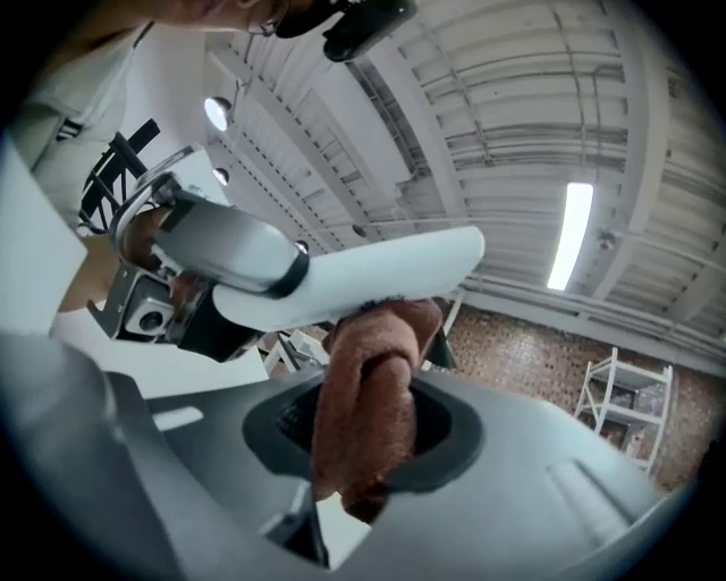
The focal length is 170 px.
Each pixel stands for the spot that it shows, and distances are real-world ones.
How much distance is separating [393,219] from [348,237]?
1841 mm

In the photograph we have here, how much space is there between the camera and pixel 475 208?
5.922 ft

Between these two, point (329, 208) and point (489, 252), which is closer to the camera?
point (489, 252)

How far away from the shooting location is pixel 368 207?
9.996 ft

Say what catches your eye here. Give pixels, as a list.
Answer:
- bunched cloth (369, 397)

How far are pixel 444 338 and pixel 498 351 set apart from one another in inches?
83.64

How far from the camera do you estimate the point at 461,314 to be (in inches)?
99.48

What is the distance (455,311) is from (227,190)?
6.669 m

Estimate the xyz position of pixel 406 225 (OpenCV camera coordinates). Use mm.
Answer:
(601, -844, 2389)

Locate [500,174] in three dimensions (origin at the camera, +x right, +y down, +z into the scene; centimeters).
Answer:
(136.9, -110.2, 128.3)

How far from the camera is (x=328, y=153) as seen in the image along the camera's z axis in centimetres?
233.4

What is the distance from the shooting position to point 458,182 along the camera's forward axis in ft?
5.379

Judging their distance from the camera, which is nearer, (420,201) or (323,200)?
(420,201)

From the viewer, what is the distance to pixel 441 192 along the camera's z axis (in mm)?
1644

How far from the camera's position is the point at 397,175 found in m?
1.743

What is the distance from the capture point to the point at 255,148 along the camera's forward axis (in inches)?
118.97

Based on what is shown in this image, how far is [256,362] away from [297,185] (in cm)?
431.1

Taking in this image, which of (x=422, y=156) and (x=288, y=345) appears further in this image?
(x=422, y=156)
